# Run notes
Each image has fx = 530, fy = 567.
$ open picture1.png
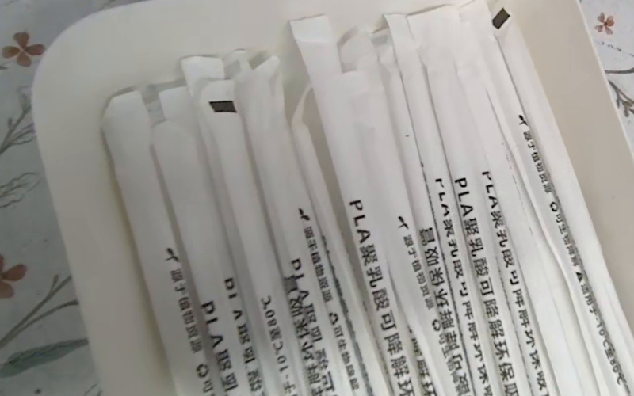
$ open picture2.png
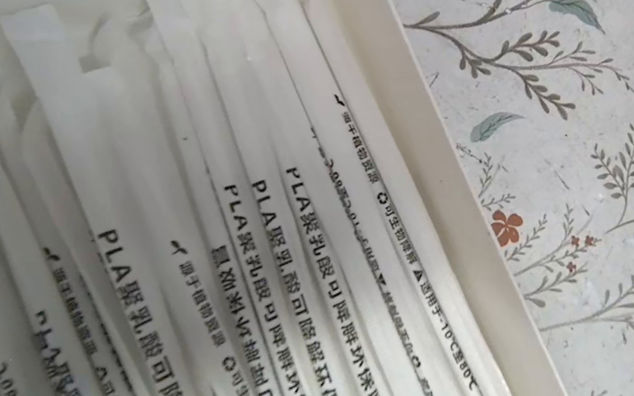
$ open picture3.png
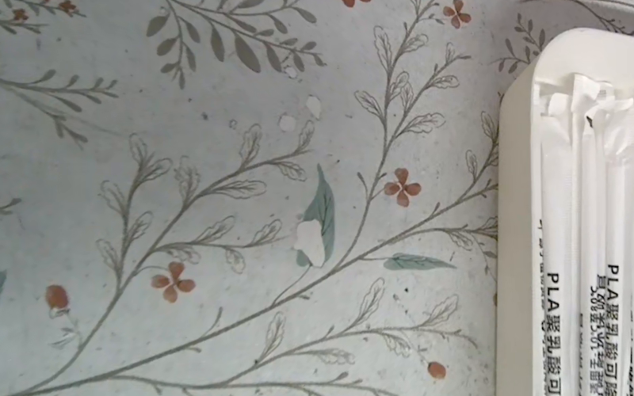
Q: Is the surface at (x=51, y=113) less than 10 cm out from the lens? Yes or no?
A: No.
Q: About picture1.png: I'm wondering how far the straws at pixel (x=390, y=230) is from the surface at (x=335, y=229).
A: Roughly 2.0 cm.
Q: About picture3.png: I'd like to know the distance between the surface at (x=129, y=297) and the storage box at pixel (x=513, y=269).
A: Roughly 13.3 cm.
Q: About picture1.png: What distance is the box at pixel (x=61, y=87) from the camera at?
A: Roughly 18.7 cm.
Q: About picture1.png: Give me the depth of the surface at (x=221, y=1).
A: Roughly 18.9 cm.
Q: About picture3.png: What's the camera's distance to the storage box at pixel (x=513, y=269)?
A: Roughly 20.0 cm.
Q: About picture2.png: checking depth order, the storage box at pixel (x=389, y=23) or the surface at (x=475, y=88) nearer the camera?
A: The storage box at pixel (x=389, y=23).
